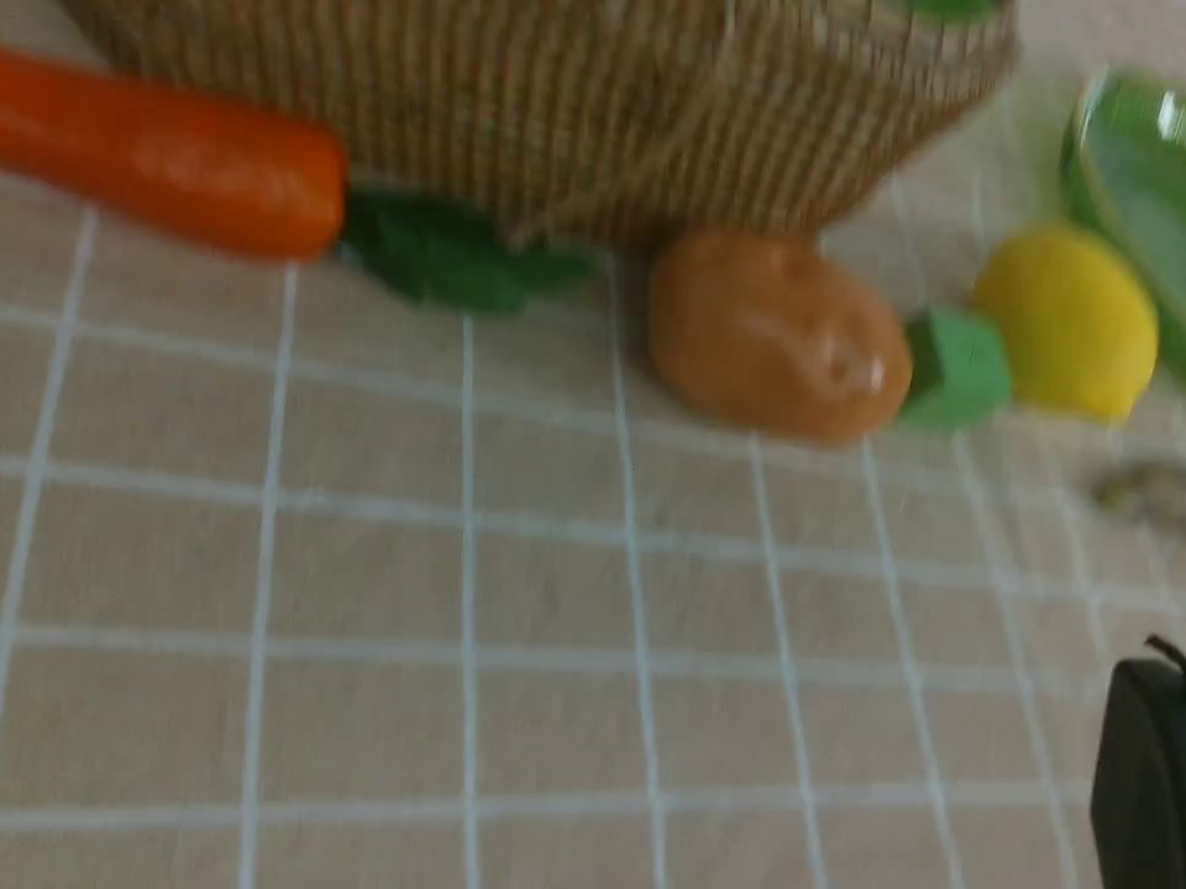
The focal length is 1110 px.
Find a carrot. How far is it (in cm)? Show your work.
Location: (221, 171)
Opposite edges: (123, 212), (158, 86)
Apparent span = sqrt((158 - 123)^2 + (212 - 86)^2) = 131 px
Physical span: about 3.4 cm
Distance from the camera = focal length * physical span / apparent span = 1110 * 3.4 / 131 = 28.8 cm
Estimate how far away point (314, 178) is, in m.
0.297
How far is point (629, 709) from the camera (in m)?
0.315
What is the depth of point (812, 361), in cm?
33.7
